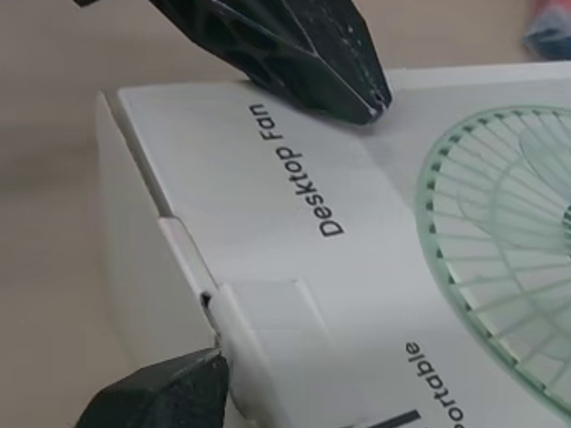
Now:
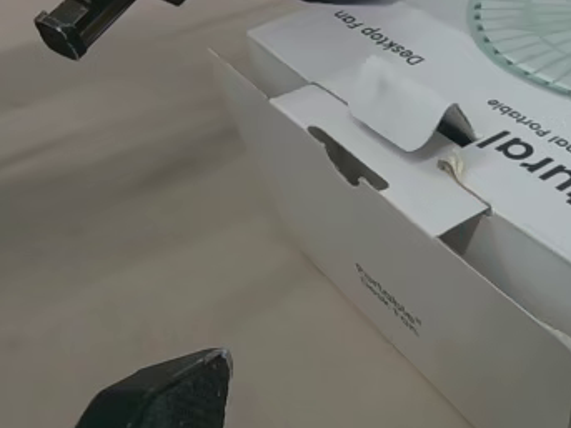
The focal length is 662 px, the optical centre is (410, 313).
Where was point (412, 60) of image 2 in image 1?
[326, 228]
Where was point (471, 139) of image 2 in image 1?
[366, 415]
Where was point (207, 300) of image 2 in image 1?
out of view
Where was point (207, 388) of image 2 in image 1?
on the gripper
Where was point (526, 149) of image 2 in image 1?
out of view
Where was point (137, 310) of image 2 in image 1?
out of view
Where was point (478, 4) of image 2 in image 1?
[437, 163]
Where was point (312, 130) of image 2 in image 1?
moved
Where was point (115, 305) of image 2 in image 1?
out of view
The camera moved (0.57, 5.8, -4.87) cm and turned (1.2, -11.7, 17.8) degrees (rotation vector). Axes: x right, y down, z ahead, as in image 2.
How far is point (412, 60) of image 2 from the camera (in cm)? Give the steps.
In image 1: (326, 228)
Lens distortion: small
Corrected for the turn = (326, 228) rotated by (-1.2, 11.7, -17.8) degrees = (440, 251)
Disparity in y = 251 - 60 = 191 px
Pixels from centre = 251 - 313 = -62 px
Depth = (focal length * move down - pixels from centre * move ahead) / disparity = (662 * 5.8 - (-62) * (-4.87)) / 191 = (3839.6 - 301.94) / 191 = 3537.66 / 191 = 18.5 cm
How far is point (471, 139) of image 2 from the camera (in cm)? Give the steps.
In image 1: (366, 415)
Lens distortion: small
Corrected for the turn = (366, 415) rotated by (-1.2, 11.7, -17.8) degrees = (536, 418)
Disparity in y = 418 - 139 = 279 px
Pixels from centre = 418 - 313 = 105 px
Depth = (focal length * move down - pixels from centre * move ahead) / disparity = (662 * 5.8 - 105 * (-4.87)) / 279 = (3839.6 - (-511.35)) / 279 = 4350.95 / 279 = 15.6 cm
